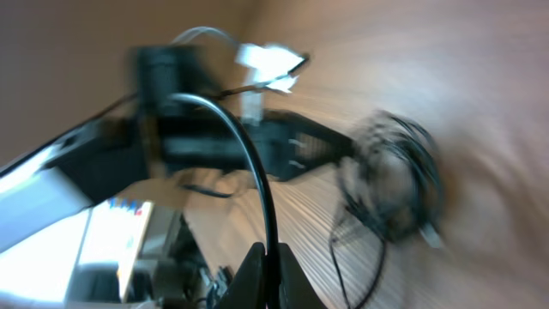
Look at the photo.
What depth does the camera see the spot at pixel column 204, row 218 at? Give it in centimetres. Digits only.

76.9

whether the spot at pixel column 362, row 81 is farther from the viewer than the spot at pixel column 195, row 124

Yes

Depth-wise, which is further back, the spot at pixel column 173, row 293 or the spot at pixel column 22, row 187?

spot at pixel column 173, row 293

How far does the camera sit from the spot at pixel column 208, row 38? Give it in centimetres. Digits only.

82.6

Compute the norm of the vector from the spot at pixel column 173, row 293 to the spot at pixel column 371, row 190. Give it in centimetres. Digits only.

268.7

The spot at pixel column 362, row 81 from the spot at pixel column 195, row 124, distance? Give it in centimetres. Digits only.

25.1

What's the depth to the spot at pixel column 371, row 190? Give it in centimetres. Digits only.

34.2

